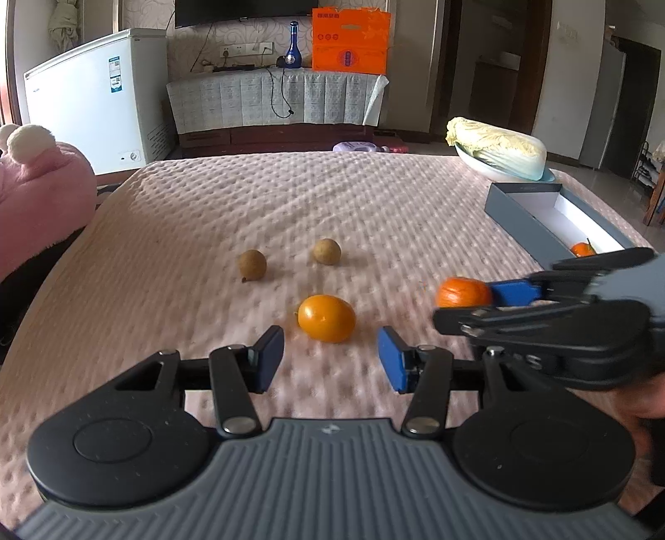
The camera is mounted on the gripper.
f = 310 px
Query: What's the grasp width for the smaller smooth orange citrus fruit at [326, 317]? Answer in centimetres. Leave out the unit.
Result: 3.9
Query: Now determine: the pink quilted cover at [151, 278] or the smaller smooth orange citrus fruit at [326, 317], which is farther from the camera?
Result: pink quilted cover
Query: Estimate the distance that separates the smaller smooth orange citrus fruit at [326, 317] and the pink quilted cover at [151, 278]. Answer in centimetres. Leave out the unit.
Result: 17.0
